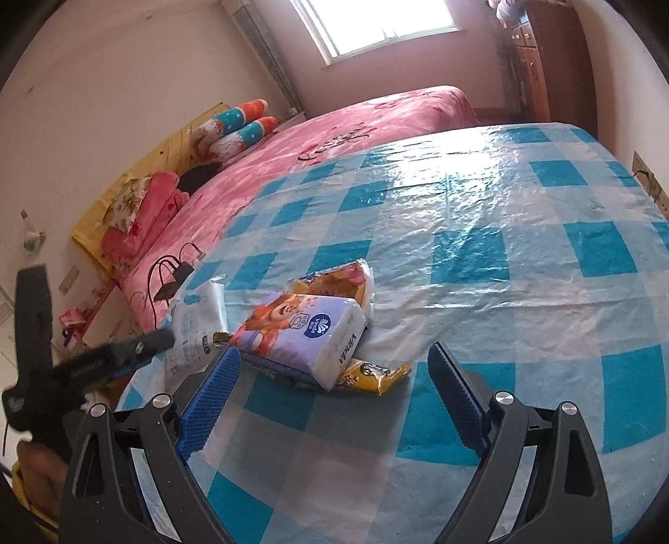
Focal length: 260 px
The surface at (135, 170) has a depth from the camera of 1.508 m.
Between the surface at (548, 354) and the surface at (275, 416), the distance is 0.169 m.
From the lens, the surface at (552, 333) is about 0.104 m away.
Subtracting the depth of the surface at (275, 416) from that of the surface at (156, 248) gives 1.047 m.
Relative to the camera, the surface at (548, 354) sits at a depth of 0.099 m.
Going straight from the surface at (552, 333) to the surface at (372, 272) covers 0.129 m.
The surface at (135, 170) lies at a distance from the surface at (501, 234) of about 2.397 m.
